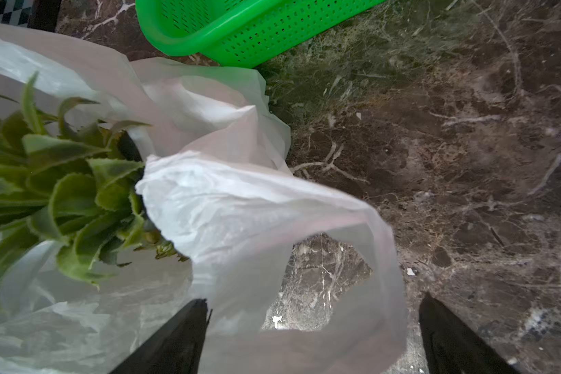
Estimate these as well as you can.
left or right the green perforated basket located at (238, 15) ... Left
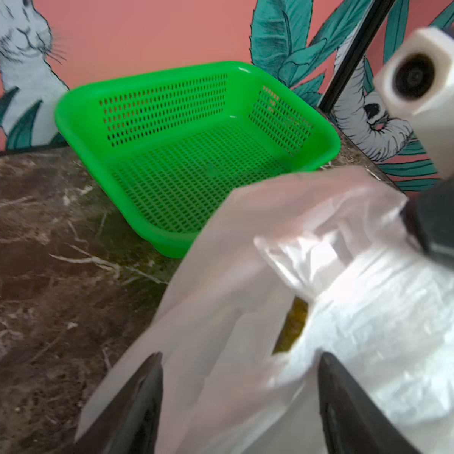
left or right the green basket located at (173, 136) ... Left
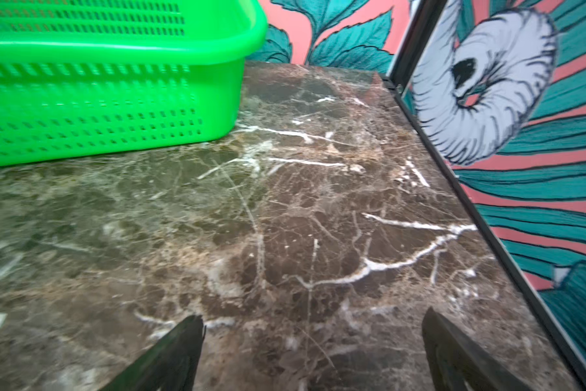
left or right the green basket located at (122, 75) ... Left
